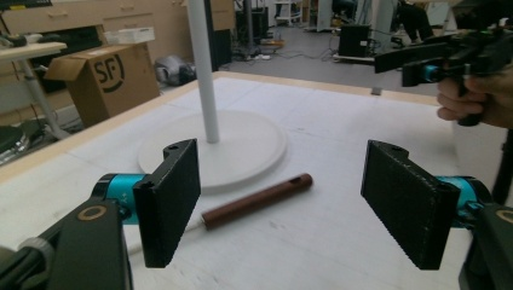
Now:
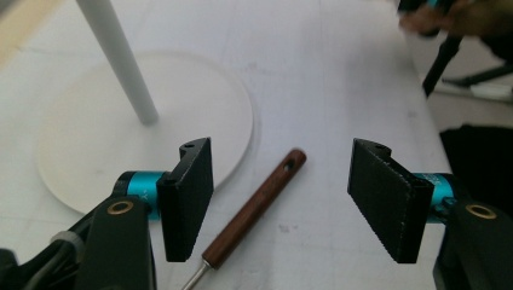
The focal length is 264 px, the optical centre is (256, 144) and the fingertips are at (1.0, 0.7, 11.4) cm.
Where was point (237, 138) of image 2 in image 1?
[265, 161]
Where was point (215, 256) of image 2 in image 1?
[211, 216]
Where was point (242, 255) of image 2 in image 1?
[233, 231]
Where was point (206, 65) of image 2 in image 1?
[265, 121]
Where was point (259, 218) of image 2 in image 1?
[256, 211]
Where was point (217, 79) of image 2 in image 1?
[269, 129]
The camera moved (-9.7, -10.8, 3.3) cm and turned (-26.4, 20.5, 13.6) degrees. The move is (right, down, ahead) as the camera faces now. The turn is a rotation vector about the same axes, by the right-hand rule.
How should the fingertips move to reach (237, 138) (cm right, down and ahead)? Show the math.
In image 1: (265, 161)
Lens distortion: small
Corrected for the turn = (265, 161) rotated by (26.4, -20.5, -13.6) degrees = (151, 40)
Parallax in y = 40 - 138 = -98 px
Pixels from centre = 40 - 144 = -104 px
Depth = (focal length * move down - pixels from centre * move ahead) / parallax = (264 * (-10.8) - (-104) * 3.3) / (-98) = (-2851.2 - (-343.2)) / (-98) = -2508 / (-98) = 25.6 cm
Right of the camera = (x - centre x) * depth / focal length = (237 - 256) * 25.6 / 264 = -1.8 cm
Down from the camera = (y - centre y) * depth / focal length = (138 - 144) * 25.6 / 264 = -0.6 cm
From the fingertips = (right, down, depth) - fingertips = (-1.8, -0.6, 25.6) - (1.0, 0.7, 11.4) = (-2.8, -1.3, 14.2) cm
Is that point where the fingertips would close? no
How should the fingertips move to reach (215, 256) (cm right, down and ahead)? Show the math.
In image 1: (211, 216)
Lens distortion: small
Corrected for the turn = (211, 216) rotated by (26.4, -20.5, -13.6) degrees = (111, 115)
Parallax in y = 115 - 256 = -141 px
Pixels from centre = 115 - 144 = -29 px
Depth = (focal length * move down - pixels from centre * move ahead) / parallax = (264 * (-10.8) - (-29) * 3.3) / (-141) = (-2851.2 - (-95.7)) / (-141) = -2755.5 / (-141) = 19.5 cm
Right of the camera = (x - centre x) * depth / focal length = (215 - 256) * 19.5 / 264 = -3.0 cm
Down from the camera = (y - centre y) * depth / focal length = (256 - 144) * 19.5 / 264 = 8.3 cm
From the fingertips = (right, down, depth) - fingertips = (-3.0, 8.3, 19.5) - (1.0, 0.7, 11.4) = (-4.0, 7.6, 8.1) cm
Is that point where the fingertips would close? no
